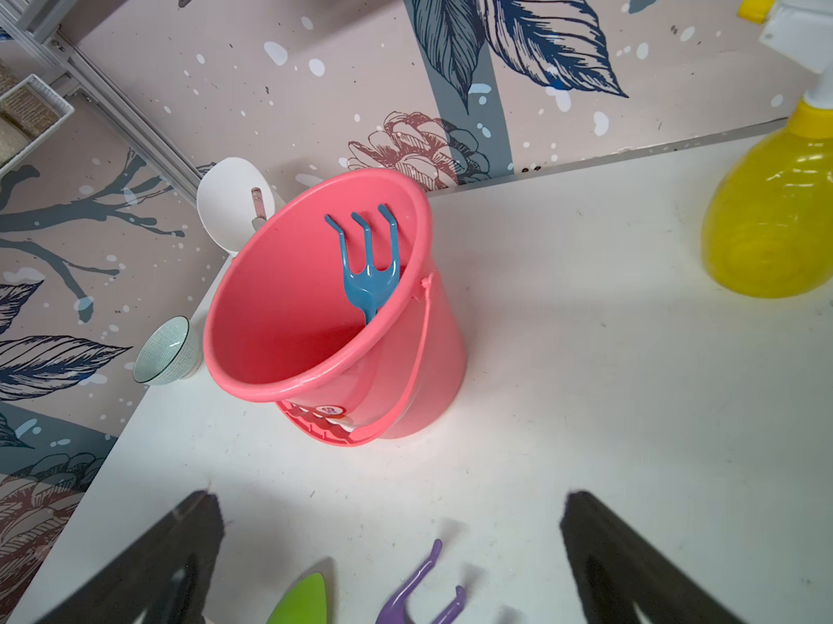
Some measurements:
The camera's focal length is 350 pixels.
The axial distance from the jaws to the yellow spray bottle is 17.3 centimetres.
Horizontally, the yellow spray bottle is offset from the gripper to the right.
